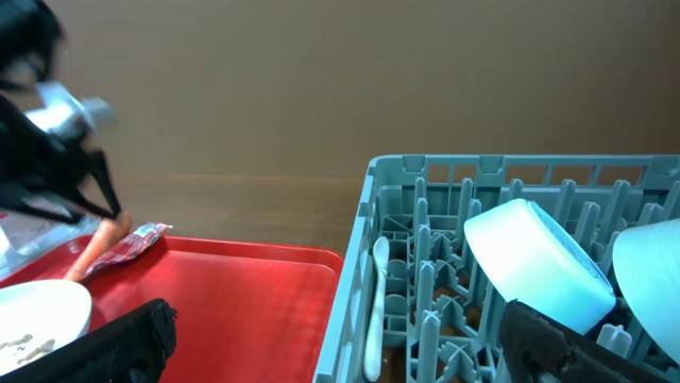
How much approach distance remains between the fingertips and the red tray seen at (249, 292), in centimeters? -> 23.1
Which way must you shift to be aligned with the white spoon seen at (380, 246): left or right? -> right
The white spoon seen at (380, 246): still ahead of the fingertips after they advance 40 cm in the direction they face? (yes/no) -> no
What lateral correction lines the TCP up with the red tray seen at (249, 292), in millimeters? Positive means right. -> -100
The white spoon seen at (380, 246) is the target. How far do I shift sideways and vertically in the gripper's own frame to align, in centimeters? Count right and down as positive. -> [4.6, 13.8]
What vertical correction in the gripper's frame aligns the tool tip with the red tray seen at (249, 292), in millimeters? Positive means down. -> 193
